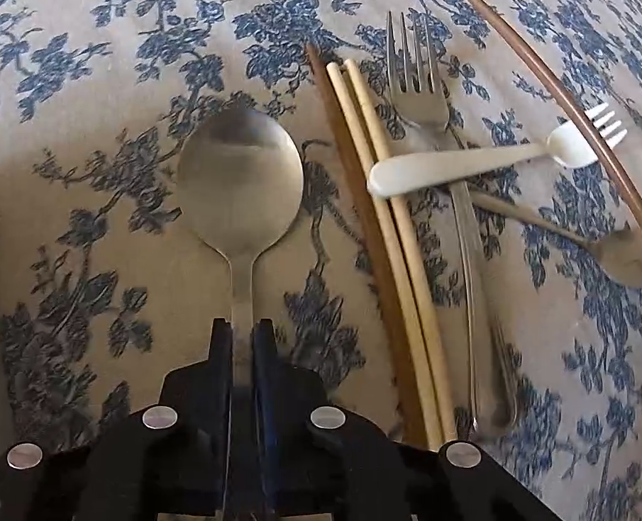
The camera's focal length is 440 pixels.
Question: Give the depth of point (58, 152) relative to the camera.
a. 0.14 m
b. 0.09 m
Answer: a. 0.14 m

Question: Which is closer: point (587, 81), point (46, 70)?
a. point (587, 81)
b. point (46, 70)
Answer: b. point (46, 70)

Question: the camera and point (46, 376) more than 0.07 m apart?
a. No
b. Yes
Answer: b. Yes

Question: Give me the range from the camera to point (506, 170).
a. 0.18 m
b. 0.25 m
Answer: a. 0.18 m

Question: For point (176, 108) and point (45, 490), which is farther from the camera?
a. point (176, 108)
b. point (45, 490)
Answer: a. point (176, 108)

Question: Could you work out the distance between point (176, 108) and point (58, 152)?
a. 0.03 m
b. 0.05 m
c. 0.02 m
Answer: b. 0.05 m

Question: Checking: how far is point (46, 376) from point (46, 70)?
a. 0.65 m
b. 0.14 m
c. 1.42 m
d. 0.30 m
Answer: b. 0.14 m

